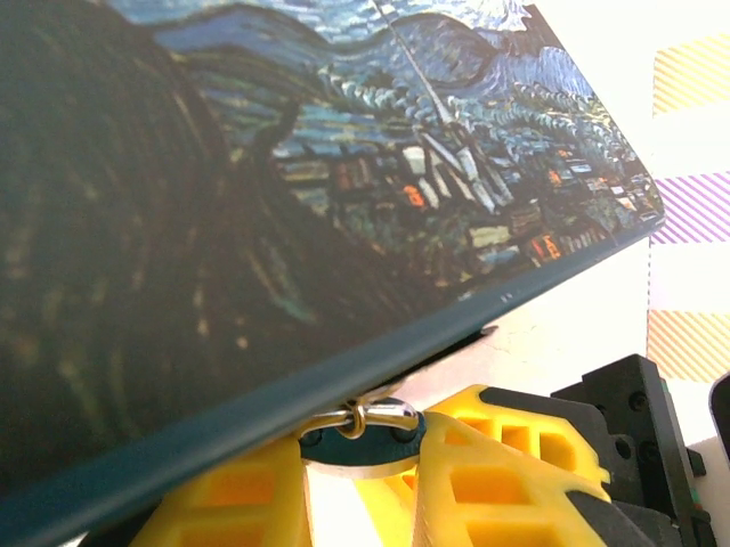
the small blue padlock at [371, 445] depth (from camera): 8.3 centimetres
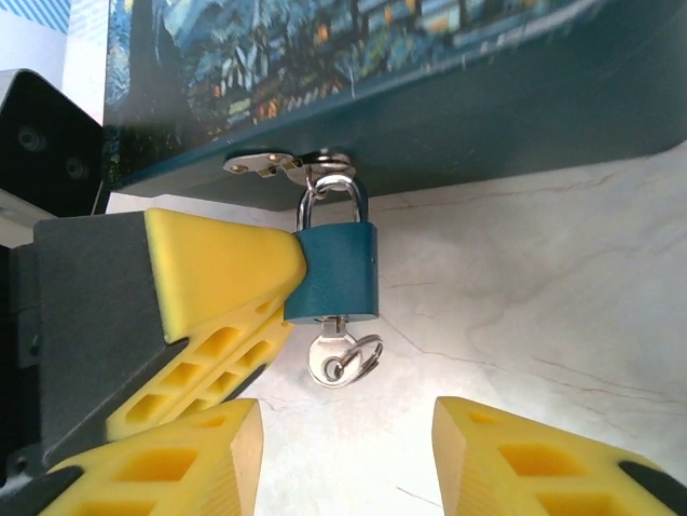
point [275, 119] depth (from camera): 8.5 centimetres
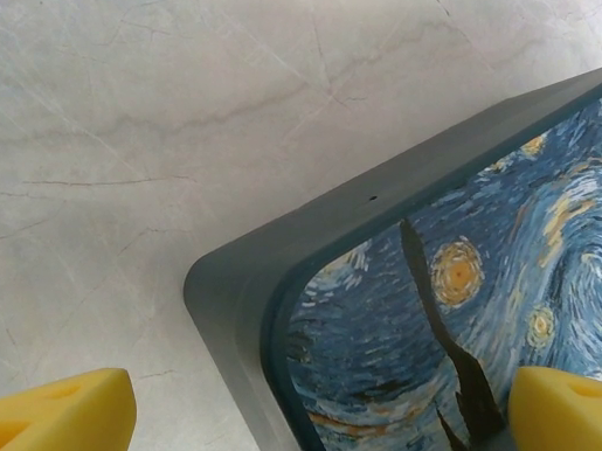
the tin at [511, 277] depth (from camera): 9.2 centimetres
